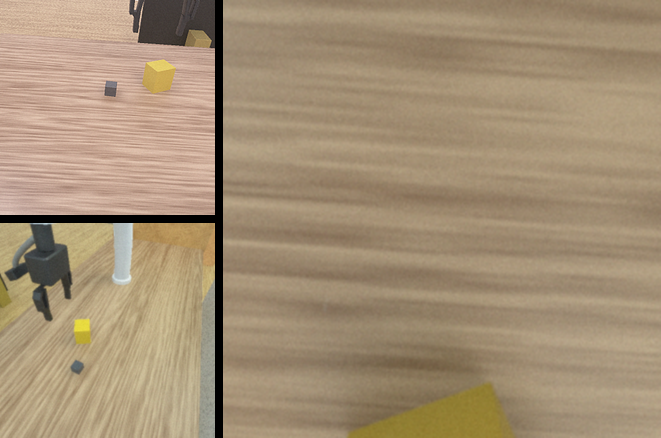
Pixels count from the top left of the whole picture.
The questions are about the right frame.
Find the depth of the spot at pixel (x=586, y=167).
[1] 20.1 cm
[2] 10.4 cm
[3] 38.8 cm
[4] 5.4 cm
1
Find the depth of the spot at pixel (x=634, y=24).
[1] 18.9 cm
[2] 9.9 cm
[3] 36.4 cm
1
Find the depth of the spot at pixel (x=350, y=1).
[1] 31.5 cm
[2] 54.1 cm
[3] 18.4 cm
3
